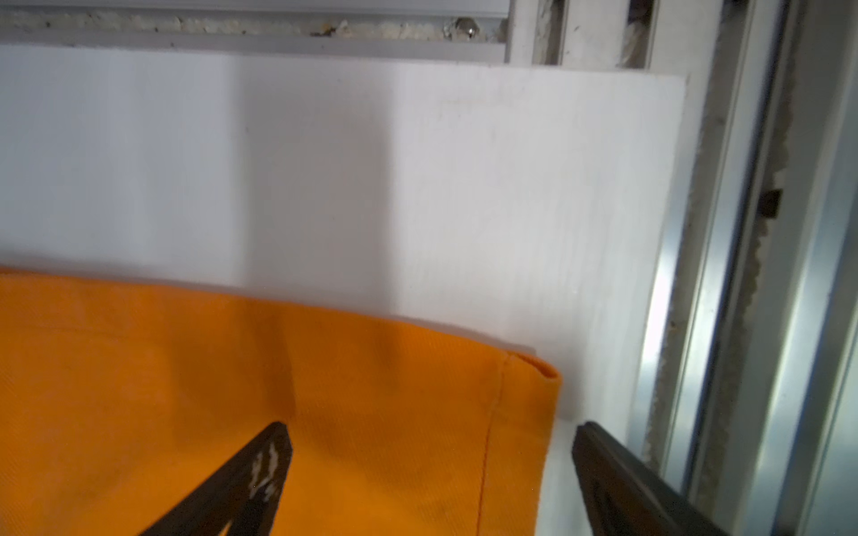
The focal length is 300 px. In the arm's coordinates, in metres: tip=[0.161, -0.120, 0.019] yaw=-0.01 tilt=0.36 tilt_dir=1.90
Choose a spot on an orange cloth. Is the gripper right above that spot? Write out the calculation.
Orange cloth: at (147, 376)
Going straight down, the gripper lands at: (434, 418)
Offset right in the picture ≈ -0.110 m
Offset up in the picture ≈ 0.008 m
Picture right, in the arm's axes = (cos(yaw), sin(yaw)) = (cos(-0.01), sin(-0.01)) = (1.000, -0.010)
Picture up, in the arm's axes = (-sin(yaw), cos(yaw)) = (0.010, 1.000)
Move = offset right × picture right + offset up × picture up = -0.110 × (1.000, -0.010) + 0.008 × (0.010, 1.000) = (-0.110, 0.009) m
New position = tip + move = (0.161, -0.120) + (-0.110, 0.009) = (0.051, -0.111) m
Distance to move = √((-0.110)² + 0.009²) = 0.110 m
Lined up (within 0.02 m)? 0.110 ≥ 0.02, so no
